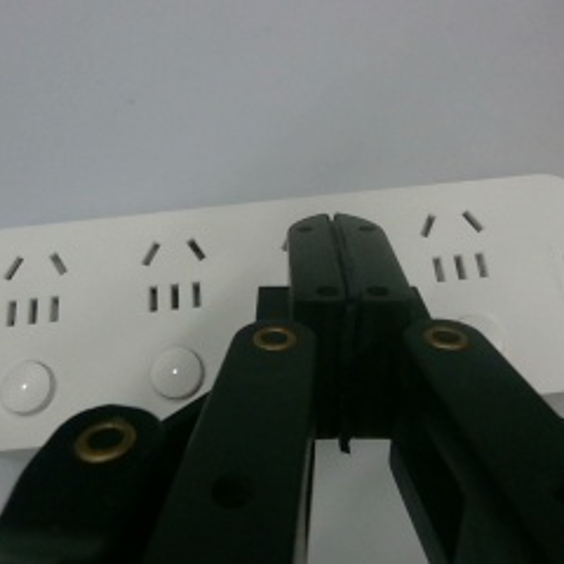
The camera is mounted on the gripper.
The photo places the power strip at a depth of 0.15 meters.
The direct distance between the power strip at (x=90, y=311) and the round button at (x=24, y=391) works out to 0.03 meters.
